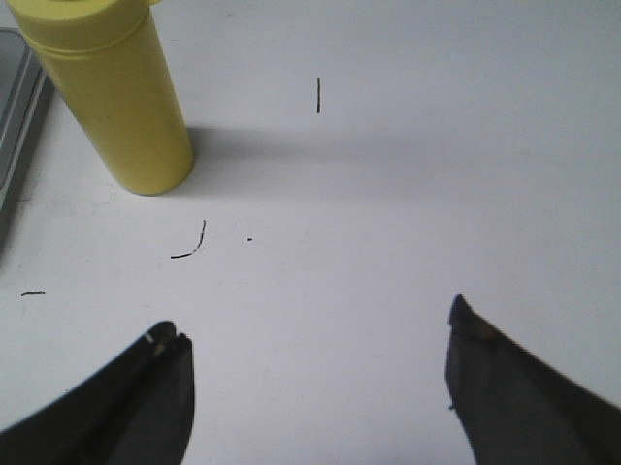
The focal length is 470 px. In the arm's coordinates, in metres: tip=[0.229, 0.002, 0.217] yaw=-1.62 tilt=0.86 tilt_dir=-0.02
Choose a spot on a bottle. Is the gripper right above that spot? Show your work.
Bottle: at (98, 48)
Spot straight below the gripper: (331, 430)
Gap right in the picture ≈ -0.103 m
Gap up in the picture ≈ 0.161 m
Picture right, in the arm's axes = (cos(yaw), sin(yaw)) = (cos(-1.62), sin(-1.62)) = (-0.049, -0.999)
Picture up, in the arm's axes = (-sin(yaw), cos(yaw)) = (0.999, -0.049)
Move = gap right * picture right + gap up * picture up = -0.103 * (-0.049, -0.999) + 0.161 * (0.999, -0.049) = (0.166, 0.095) m
Goal = tip + move = (0.229, 0.002) + (0.166, 0.095) = (0.395, 0.097) m
Length of the move = sqrt(0.166^2 + 0.095^2) = 0.191 m
Lined up (within 0.02 m)? 0.191 >= 0.02, so no
